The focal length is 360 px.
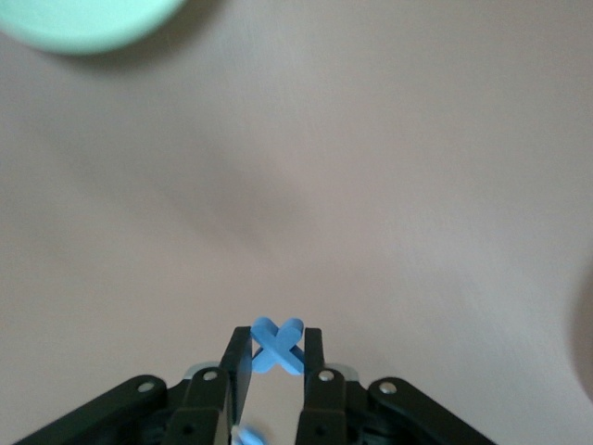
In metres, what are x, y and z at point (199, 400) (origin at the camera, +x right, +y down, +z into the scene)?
(-0.029, 0.050, 0.102)

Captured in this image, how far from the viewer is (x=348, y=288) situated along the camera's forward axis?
10.24 inches

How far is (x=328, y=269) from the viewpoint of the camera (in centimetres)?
25.9

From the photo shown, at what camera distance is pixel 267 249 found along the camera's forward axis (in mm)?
262

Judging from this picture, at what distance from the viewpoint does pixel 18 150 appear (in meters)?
0.268

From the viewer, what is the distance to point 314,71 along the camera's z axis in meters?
0.241

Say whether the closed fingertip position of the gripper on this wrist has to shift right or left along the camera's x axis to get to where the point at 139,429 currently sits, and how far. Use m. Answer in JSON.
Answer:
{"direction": "left", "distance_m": 0.037}

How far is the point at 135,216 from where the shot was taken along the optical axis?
26.7 cm

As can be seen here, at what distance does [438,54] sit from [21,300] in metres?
0.362

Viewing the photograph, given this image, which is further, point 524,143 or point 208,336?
point 208,336

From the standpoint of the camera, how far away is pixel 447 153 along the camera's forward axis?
0.241 meters

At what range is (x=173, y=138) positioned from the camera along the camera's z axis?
0.256 meters

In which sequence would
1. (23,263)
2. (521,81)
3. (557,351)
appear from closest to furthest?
1. (521,81)
2. (557,351)
3. (23,263)

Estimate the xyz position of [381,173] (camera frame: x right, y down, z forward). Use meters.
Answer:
(0.056, -0.036, 0.246)

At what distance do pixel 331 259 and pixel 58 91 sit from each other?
0.762ft

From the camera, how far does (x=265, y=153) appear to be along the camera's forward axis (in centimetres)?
25.2

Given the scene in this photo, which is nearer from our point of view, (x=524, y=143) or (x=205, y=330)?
(x=524, y=143)

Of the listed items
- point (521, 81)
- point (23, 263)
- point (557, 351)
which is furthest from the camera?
point (23, 263)

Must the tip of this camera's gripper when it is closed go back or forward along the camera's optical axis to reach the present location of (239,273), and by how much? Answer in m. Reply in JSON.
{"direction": "forward", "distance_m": 0.102}

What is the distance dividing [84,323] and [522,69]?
0.365 m

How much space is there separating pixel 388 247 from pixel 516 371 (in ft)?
0.426

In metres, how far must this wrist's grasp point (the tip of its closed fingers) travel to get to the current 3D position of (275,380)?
0.125

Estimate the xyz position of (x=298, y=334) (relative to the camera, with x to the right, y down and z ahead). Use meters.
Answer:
(0.000, 0.045, 0.149)

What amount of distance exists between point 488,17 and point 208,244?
242mm

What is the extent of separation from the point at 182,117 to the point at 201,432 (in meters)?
0.219

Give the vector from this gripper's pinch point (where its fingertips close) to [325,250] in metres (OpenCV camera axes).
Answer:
(0.029, -0.045, 0.093)

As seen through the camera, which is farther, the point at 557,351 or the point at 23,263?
the point at 23,263
